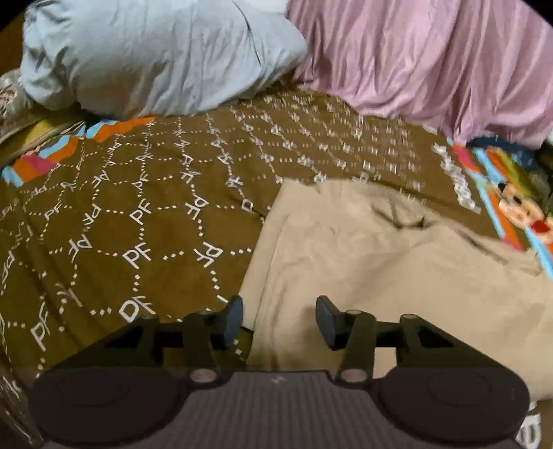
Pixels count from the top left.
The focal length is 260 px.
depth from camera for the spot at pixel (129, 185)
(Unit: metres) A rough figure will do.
The camera is 0.31 metres from the spot at pixel (129, 185).
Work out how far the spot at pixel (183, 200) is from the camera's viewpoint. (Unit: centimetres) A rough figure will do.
Approximately 30 centimetres.
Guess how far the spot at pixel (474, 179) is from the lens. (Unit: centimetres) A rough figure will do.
It's roughly 61 centimetres from the lens.
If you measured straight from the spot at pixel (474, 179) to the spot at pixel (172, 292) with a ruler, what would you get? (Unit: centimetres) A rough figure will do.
About 84 centimetres.
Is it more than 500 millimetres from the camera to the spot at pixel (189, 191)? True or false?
False
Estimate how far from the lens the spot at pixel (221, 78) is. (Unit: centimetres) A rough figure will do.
I'd say 58 centimetres.
